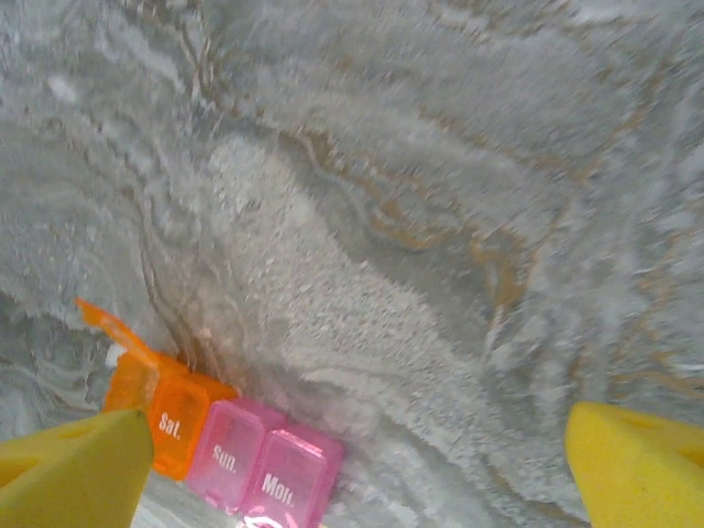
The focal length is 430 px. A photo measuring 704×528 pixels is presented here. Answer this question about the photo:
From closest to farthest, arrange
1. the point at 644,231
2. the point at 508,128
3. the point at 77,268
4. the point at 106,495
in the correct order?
the point at 106,495 → the point at 644,231 → the point at 508,128 → the point at 77,268

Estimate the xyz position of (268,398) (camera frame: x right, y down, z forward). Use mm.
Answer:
(-39, 61, 195)

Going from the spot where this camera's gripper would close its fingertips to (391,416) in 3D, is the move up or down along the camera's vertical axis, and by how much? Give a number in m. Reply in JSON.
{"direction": "down", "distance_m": 0.027}

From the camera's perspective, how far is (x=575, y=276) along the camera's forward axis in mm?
158

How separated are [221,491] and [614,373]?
156mm

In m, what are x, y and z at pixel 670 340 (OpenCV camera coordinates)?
(0.108, 0.026, 0.145)

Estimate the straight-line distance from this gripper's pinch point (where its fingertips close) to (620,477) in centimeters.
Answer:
5.0

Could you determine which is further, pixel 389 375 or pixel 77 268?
pixel 77 268

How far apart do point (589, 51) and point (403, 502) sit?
19.2cm

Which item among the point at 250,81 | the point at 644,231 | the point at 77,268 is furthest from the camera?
the point at 77,268

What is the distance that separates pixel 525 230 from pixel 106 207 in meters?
0.23

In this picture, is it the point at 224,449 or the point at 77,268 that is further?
the point at 77,268

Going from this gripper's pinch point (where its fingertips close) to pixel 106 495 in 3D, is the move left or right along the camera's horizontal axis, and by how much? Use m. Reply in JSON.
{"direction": "left", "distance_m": 0.047}

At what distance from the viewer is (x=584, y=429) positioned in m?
0.09

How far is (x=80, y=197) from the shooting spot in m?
0.26

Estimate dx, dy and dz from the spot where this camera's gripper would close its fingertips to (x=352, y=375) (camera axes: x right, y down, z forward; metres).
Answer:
(-0.001, 0.012, 0.090)

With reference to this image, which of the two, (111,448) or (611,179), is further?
(611,179)

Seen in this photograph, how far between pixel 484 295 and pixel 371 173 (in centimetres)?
7.2

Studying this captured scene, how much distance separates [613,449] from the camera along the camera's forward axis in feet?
0.26

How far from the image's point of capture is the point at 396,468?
172 mm

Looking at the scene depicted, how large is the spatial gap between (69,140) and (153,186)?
0.08m

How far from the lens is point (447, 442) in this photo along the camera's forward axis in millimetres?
166

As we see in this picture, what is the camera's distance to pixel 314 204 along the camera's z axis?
200 millimetres

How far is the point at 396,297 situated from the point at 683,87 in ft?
0.43

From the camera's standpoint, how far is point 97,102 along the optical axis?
0.26m

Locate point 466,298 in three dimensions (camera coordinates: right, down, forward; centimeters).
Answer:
(4.5, 1.4, 17.1)

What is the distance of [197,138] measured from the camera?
230 mm
